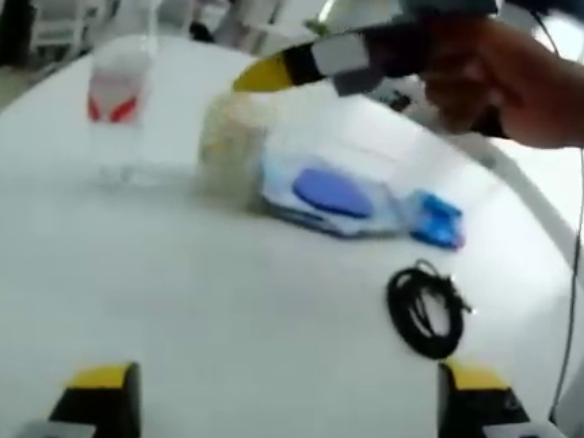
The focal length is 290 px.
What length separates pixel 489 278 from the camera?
40.4 cm

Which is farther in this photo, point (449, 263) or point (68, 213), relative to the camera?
point (449, 263)

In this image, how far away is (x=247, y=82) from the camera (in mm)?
167

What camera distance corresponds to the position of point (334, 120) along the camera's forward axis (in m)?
0.625

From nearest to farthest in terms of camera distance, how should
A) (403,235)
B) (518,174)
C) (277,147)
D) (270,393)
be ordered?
(270,393)
(403,235)
(277,147)
(518,174)

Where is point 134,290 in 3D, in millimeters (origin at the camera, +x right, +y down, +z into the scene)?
(-103, 45, 164)

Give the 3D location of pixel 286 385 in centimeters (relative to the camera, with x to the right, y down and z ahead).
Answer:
(-0.3, 10.4, 16.0)

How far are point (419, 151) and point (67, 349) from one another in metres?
0.902

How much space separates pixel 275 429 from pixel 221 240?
14.8 cm

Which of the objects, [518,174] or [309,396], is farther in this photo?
[518,174]

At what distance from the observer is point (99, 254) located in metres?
0.170

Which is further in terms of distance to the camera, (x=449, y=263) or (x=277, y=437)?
(x=449, y=263)

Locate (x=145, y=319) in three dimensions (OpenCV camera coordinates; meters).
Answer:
(-0.091, 0.060, 0.154)

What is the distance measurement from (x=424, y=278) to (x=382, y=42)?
245 mm

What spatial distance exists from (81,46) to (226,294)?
3257 mm

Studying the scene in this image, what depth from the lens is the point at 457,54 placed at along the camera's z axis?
0.124 metres

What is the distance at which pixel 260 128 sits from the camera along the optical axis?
0.227 metres

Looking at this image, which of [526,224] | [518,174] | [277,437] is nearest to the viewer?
[277,437]

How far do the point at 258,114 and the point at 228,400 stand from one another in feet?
0.726

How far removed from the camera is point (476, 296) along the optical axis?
341mm

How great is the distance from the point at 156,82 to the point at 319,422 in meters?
0.536

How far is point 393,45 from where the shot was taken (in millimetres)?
135

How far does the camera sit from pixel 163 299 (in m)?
0.169
